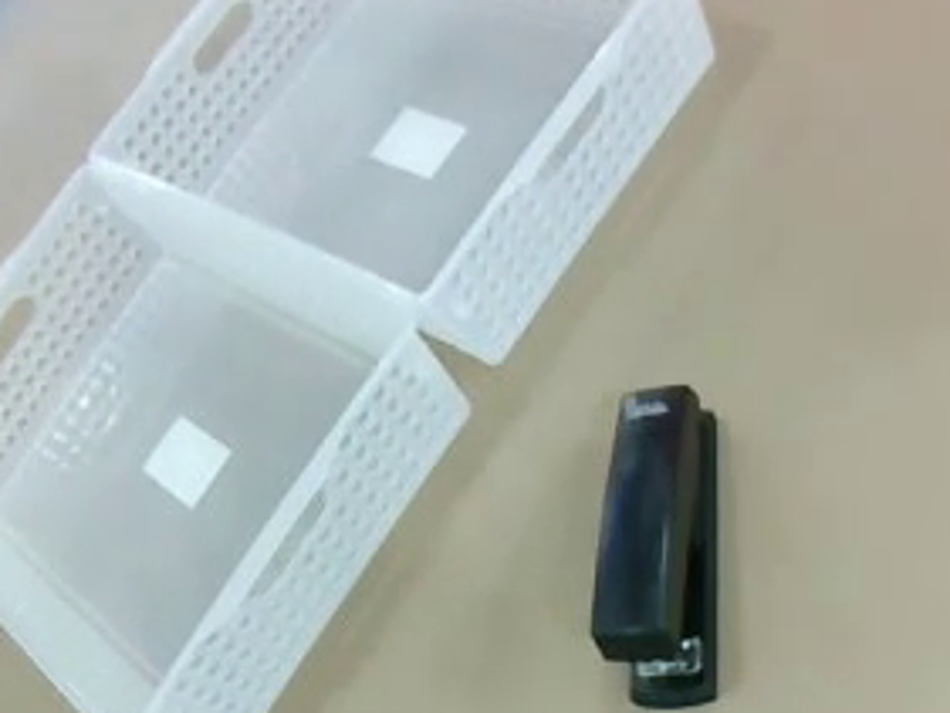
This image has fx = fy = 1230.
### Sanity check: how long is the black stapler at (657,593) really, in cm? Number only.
11.9

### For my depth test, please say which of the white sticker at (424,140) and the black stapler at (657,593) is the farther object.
white sticker

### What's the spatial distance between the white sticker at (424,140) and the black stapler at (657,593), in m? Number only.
0.328

